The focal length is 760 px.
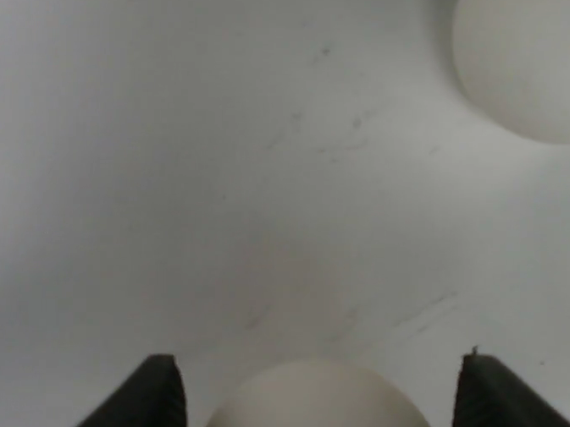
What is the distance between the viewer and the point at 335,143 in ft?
0.489

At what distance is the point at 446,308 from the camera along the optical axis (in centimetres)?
14.8

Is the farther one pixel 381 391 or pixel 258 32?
pixel 258 32

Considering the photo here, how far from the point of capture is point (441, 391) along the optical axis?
14.6cm

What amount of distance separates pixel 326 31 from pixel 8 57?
60 millimetres

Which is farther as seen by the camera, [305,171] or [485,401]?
[305,171]

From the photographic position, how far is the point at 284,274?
144mm

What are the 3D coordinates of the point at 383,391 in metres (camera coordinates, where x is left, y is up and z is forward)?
(-0.015, -0.027, 0.116)

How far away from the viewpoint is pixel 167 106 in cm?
14.4

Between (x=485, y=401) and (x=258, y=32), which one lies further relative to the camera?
(x=258, y=32)

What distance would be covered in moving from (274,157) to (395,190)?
2.5 cm

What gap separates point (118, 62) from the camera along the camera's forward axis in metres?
0.144

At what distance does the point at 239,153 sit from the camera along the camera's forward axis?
14.6cm

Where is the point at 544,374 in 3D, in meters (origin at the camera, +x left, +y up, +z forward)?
(-0.051, -0.032, 0.150)

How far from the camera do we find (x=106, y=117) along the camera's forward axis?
0.142m

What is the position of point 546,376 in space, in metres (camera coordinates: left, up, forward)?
(-0.052, -0.032, 0.150)

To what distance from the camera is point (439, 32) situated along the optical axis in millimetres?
156

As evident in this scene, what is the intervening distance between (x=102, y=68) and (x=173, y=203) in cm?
2.8

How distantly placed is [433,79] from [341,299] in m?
0.048

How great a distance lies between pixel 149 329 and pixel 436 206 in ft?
0.197
